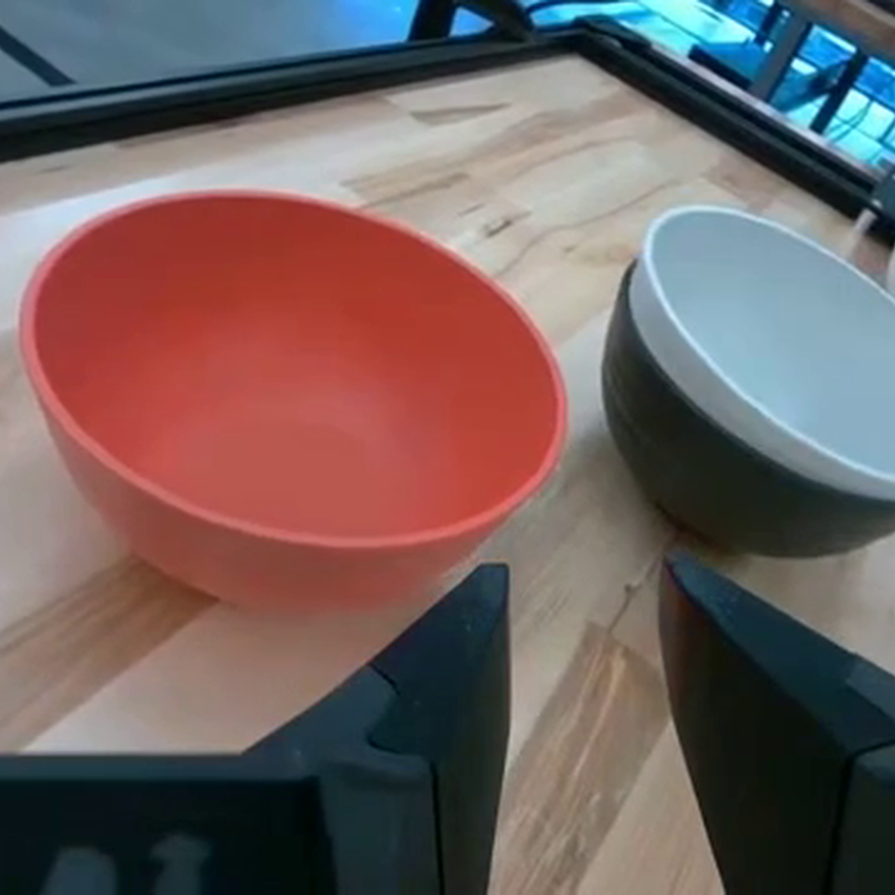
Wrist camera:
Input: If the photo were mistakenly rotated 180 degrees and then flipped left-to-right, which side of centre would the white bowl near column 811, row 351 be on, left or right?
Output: Right.
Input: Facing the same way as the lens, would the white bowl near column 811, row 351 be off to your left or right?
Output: Right.
